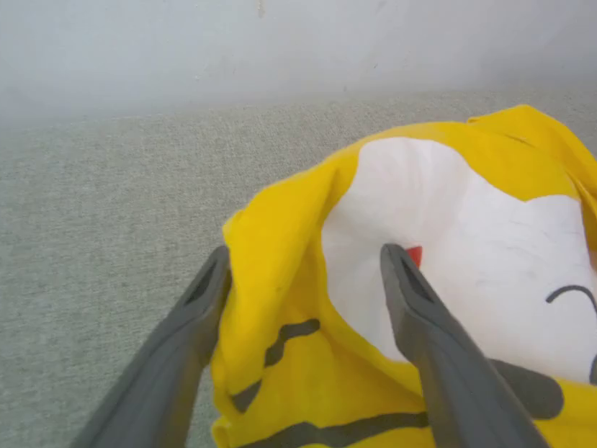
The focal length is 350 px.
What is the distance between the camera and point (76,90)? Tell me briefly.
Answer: The range from the camera to point (76,90) is 0.306 m.
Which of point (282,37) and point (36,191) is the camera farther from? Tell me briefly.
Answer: Of point (282,37) and point (36,191), the camera is farther from point (282,37).
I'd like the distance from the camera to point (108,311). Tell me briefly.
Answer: From the lens, point (108,311) is about 0.144 m away.
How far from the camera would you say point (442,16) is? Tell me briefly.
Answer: Point (442,16) has a depth from the camera of 0.290 m.
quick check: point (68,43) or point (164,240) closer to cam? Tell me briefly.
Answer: In the comparison between point (68,43) and point (164,240), the closer to the camera is point (164,240).
